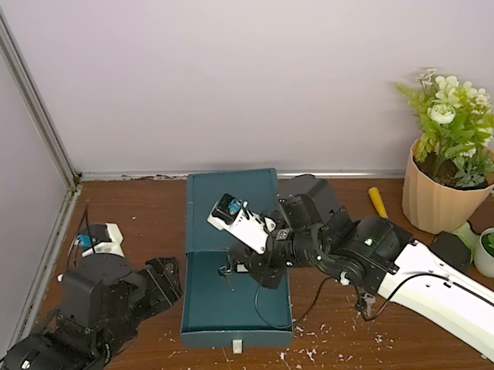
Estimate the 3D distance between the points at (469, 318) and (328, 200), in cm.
19.7
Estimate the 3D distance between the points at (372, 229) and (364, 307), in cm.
50.0
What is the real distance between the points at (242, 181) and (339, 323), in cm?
36.7
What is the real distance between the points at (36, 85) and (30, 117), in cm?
8.1
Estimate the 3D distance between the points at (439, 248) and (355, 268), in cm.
65.4
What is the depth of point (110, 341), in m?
0.505
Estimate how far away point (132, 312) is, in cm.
55.3
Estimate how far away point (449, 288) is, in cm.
47.7
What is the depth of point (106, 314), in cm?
48.6
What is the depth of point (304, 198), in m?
0.527
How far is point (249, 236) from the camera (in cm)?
62.3
